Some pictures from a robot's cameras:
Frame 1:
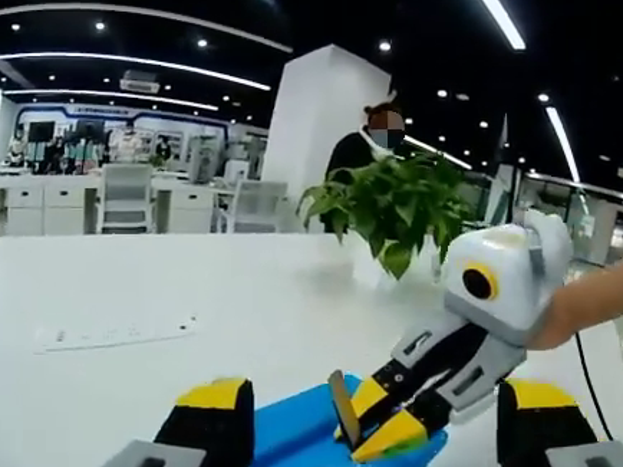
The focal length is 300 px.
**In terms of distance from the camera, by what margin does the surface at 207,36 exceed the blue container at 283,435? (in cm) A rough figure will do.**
323 cm

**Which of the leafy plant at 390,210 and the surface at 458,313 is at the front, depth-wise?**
The surface at 458,313

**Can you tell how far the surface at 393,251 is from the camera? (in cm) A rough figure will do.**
60 cm

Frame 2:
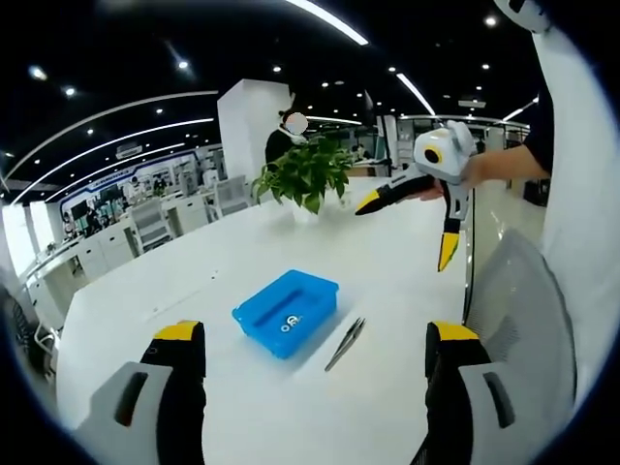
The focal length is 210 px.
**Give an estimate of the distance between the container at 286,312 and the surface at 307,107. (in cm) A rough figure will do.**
549 cm

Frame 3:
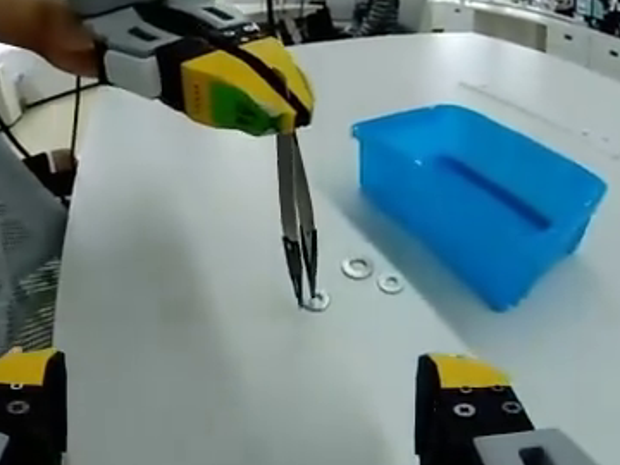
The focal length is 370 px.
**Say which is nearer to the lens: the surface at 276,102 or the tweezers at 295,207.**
The surface at 276,102

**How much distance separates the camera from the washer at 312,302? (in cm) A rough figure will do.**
20 cm

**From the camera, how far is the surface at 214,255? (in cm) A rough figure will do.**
23 cm

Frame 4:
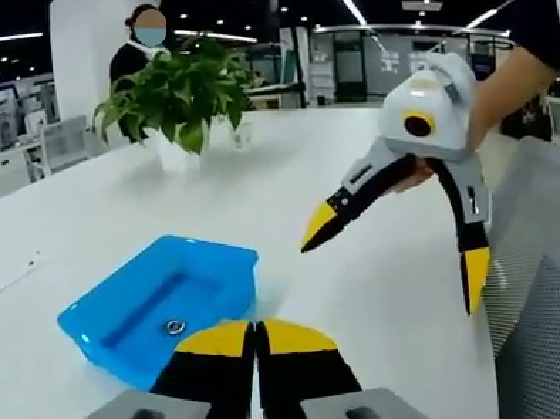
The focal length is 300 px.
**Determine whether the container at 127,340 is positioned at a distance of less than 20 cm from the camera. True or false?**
False

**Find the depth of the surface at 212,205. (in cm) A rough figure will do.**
53 cm

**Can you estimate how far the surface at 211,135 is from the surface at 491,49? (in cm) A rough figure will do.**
628 cm

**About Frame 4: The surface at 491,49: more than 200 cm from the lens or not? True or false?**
True

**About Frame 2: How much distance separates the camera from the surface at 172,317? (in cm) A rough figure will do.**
37 cm

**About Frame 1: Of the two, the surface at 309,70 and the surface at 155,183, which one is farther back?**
The surface at 309,70

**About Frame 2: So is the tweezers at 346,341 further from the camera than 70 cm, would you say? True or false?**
False

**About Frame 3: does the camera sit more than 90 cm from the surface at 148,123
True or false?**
False

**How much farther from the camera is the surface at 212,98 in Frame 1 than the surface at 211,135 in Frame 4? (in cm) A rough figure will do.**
428 cm

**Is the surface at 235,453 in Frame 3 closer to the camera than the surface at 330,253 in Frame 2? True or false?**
True

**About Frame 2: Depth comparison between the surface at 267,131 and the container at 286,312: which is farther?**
The surface at 267,131

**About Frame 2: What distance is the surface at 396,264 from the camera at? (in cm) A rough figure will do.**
48 cm

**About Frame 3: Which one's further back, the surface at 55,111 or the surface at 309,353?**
The surface at 55,111

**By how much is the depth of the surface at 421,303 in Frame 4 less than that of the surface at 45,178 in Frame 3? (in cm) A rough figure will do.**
58 cm

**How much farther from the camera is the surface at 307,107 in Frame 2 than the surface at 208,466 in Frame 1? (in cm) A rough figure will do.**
459 cm

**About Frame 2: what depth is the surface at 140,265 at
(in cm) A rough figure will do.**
64 cm

